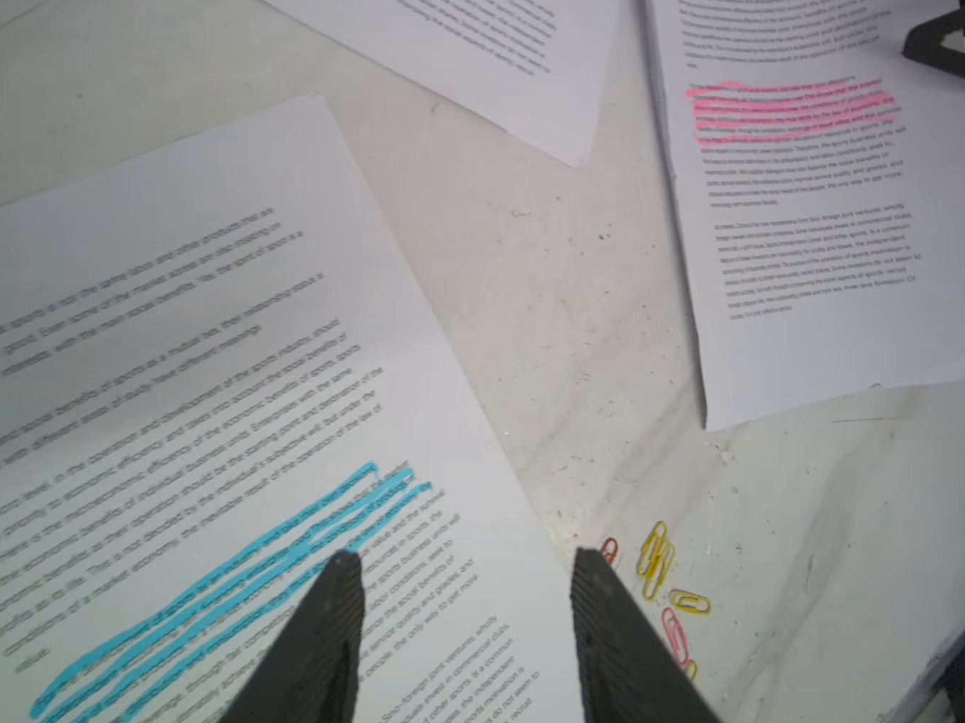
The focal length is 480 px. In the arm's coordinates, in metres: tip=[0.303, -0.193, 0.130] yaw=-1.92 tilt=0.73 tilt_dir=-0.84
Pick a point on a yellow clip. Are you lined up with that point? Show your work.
Yellow clip: pixel (649, 554)
Going straight down, the gripper lands at: (349, 472)
Gap right in the picture ~ 0.156 m
Gap up in the picture ~ -0.048 m
Picture right, in the arm's axes = (cos(yaw), sin(yaw)) = (cos(-1.92), sin(-1.92)) = (-0.342, -0.940)
Picture up, in the arm's axes = (-sin(yaw), cos(yaw)) = (0.940, -0.342)
Move = gap right * picture right + gap up * picture up = 0.156 * (-0.342, -0.940) + (-0.048) * (0.940, -0.342) = (-0.098, -0.130) m
Target = tip + move = (0.303, -0.193) + (-0.098, -0.130) = (0.205, -0.323) m
Length of the move = sqrt((-0.098)**2 + (-0.130)**2) = 0.163 m
Lined up (within 0.02 m)? 0.163 >= 0.02, so no
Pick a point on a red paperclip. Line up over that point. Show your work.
Red paperclip: pixel (673, 623)
Going straight down, the gripper lands at: (349, 472)
Gap right in the picture ~ 0.170 m
Gap up in the picture ~ -0.082 m
Picture right, in the arm's axes = (cos(yaw), sin(yaw)) = (cos(-1.92), sin(-1.92)) = (-0.342, -0.940)
Picture up, in the arm's axes = (-sin(yaw), cos(yaw)) = (0.940, -0.342)
Move = gap right * picture right + gap up * picture up = 0.170 * (-0.342, -0.940) + (-0.082) * (0.940, -0.342) = (-0.135, -0.132) m
Target = tip + move = (0.303, -0.193) + (-0.135, -0.132) = (0.168, -0.325) m
Length of the move = sqrt((-0.135)**2 + (-0.132)**2) = 0.189 m
Lined up already (within 0.02 m)? 0.189 >= 0.02, so no
